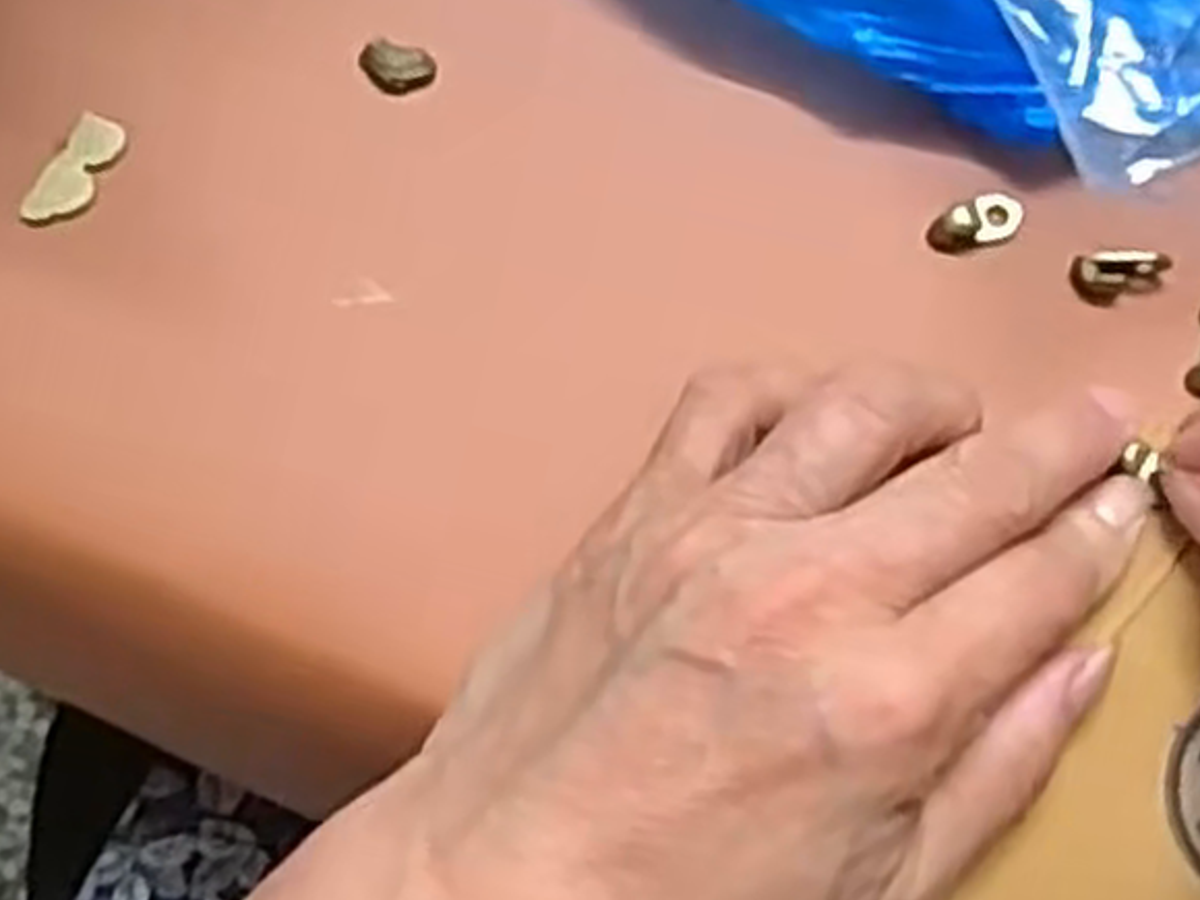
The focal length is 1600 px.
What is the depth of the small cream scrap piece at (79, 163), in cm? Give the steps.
Endpoints: (112, 119), (36, 228)
Physical span ≈ 2.5 cm
Span in pixels = √((112 − 36)² + (228 − 119)²) = 133 px
Depth = focal length × physical span / span in pixels = 1600 × 2.5 / 133 = 30.1 cm
